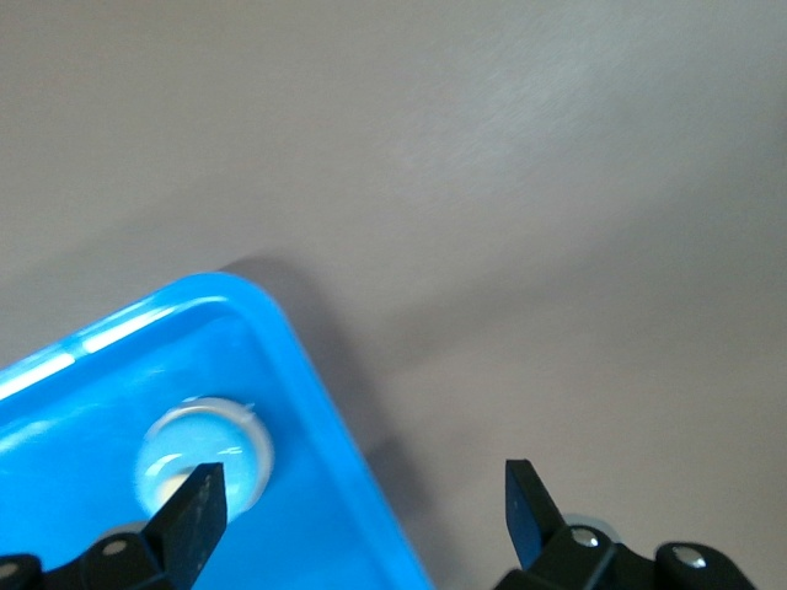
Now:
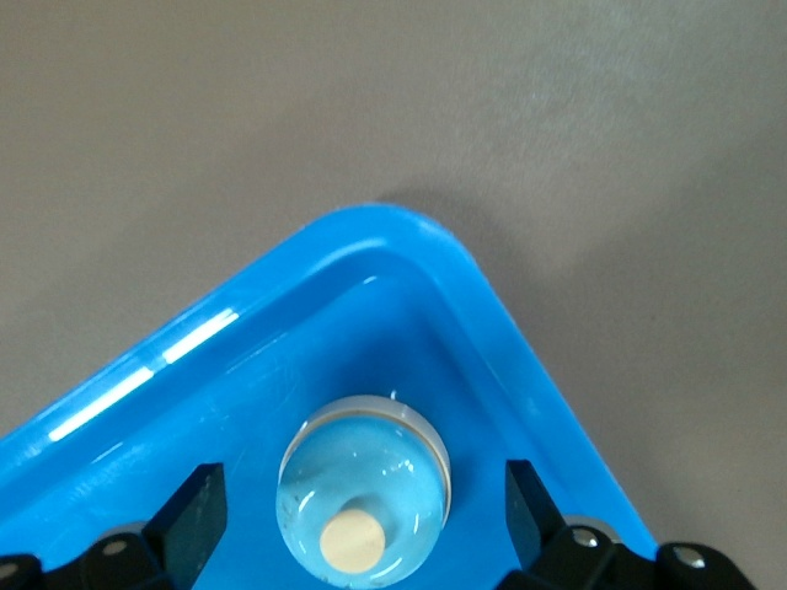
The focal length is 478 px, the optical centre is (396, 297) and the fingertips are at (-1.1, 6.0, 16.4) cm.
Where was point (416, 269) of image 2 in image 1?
[253, 320]
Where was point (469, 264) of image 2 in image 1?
[284, 323]
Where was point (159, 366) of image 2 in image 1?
[80, 355]
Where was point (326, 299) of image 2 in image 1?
[199, 326]
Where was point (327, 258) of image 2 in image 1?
[196, 301]
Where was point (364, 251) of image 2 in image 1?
[220, 302]
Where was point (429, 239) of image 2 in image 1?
[260, 302]
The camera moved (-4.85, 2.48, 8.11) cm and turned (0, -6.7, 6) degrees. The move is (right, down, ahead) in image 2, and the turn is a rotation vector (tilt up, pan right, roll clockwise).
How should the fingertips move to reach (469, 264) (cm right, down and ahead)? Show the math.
In image 1: (284, 323)
Lens distortion: small
With the camera's turn undone = (284, 323) rotated by (0, 6.7, -6) degrees = (345, 331)
Shift in x = 345 − 469 = -124 px
Pixels from centre = 345 − 396 = -51 px
Depth = (focal length × move right − pixels from centre × move ahead) / shift = (478 × (-4.85) − (-51) × 8.11) / (-124) = (-2318.3 − (-413.61)) / (-124) = -1904.69 / (-124) = 15.4 cm
Right of the camera = (x − centre x) × depth / focal length = (469 − 396) × 15.4 / 478 = 2.4 cm
Down from the camera = (y − centre y) × depth / focal length = (264 − 297) × 15.4 / 478 = -1.1 cm
From the fingertips = (right, down, depth) − fingertips = (2.4, -1.1, 15.4) − (-1.1, 6.0, 16.4) = (3.5, -7.1, -1.0) cm
Between the fingers? no
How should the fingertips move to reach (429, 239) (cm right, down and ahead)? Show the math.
In image 1: (260, 302)
Lens distortion: small
With the camera's turn undone = (260, 302) rotated by (0, 6.7, -6) degrees = (320, 313)
Shift in x = 320 − 429 = -109 px
Pixels from centre = 320 − 396 = -76 px
Depth = (focal length × move right − pixels from centre × move ahead) / shift = (478 × (-4.85) − (-76) × 8.11) / (-109) = (-2318.3 − (-616.36)) / (-109) = -1701.94 / (-109) = 15.6 cm
Right of the camera = (x − centre x) × depth / focal length = (429 − 396) × 15.6 / 478 = 1.1 cm
Down from the camera = (y − centre y) × depth / focal length = (239 − 297) × 15.6 / 478 = -1.9 cm
From the fingertips = (right, down, depth) − fingertips = (1.1, -1.9, 15.6) − (-1.1, 6.0, 16.4) = (2.2, -7.9, -0.8) cm
Between the fingers? no
